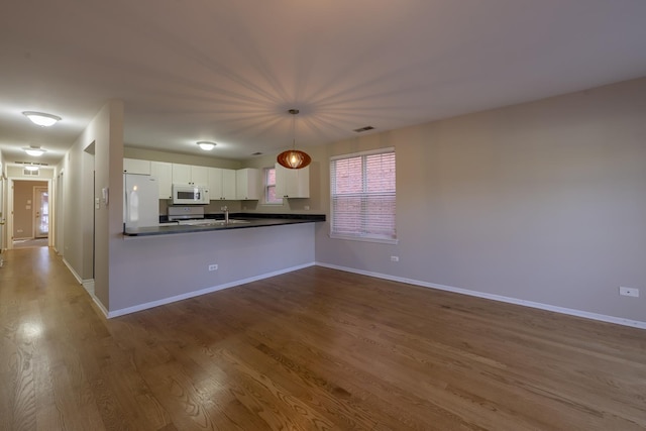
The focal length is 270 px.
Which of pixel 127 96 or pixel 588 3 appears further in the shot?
pixel 127 96

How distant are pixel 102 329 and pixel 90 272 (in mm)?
2354

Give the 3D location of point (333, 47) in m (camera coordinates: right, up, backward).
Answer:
(0.09, 1.39, -2.25)

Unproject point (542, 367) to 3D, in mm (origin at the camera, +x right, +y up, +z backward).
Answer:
(1794, -1245, -2211)

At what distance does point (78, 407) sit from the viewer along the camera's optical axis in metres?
1.79

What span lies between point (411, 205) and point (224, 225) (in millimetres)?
3011

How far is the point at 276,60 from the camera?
2.43 metres

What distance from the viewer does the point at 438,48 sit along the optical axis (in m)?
2.28

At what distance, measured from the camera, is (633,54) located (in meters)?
2.41

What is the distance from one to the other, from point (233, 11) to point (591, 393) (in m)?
3.62

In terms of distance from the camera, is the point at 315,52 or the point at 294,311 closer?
the point at 315,52

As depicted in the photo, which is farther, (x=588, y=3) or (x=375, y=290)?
(x=375, y=290)

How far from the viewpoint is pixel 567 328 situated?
289cm

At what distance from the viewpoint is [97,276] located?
3.73 meters

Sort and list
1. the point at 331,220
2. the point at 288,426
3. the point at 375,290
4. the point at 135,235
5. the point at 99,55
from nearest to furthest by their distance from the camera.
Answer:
the point at 288,426 → the point at 99,55 → the point at 135,235 → the point at 375,290 → the point at 331,220

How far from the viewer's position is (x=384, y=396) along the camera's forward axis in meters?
1.89

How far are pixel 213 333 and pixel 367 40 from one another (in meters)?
3.10

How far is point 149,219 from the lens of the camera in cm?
429

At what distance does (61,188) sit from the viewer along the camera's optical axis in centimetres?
692

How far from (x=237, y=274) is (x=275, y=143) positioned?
2769 millimetres

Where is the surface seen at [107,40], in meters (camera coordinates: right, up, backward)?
(-1.67, 1.36, -2.10)

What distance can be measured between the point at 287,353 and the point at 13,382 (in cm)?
205

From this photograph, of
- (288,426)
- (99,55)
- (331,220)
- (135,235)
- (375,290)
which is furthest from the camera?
(331,220)
